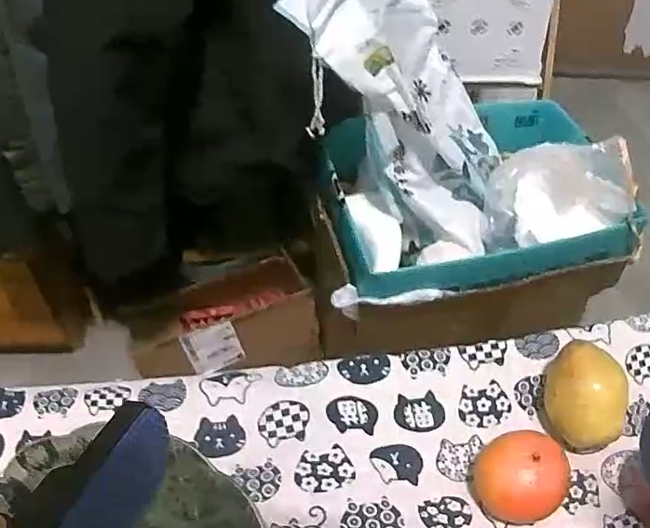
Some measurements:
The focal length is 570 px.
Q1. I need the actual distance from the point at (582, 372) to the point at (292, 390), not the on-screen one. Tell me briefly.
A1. approx 21.3 cm

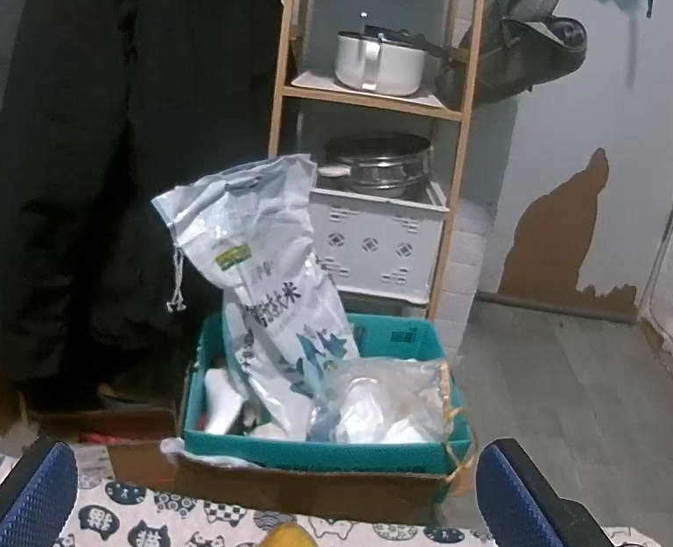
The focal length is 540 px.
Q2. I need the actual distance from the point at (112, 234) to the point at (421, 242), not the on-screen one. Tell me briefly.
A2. approx 46.1 cm

